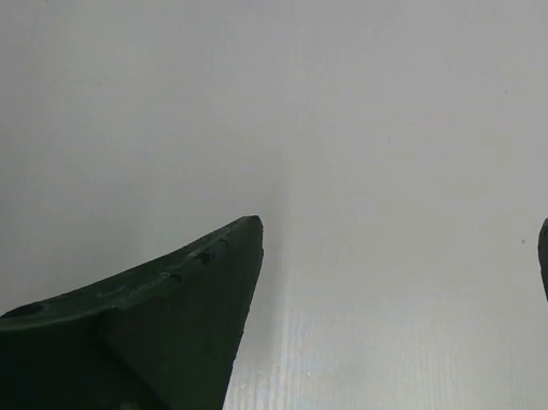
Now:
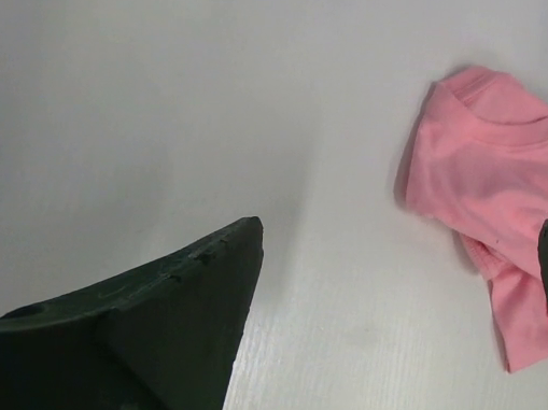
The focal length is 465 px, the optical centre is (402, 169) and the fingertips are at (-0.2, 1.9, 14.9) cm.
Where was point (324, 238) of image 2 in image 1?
[306, 278]
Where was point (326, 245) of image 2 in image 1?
[309, 286]
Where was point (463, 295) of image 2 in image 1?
[451, 318]
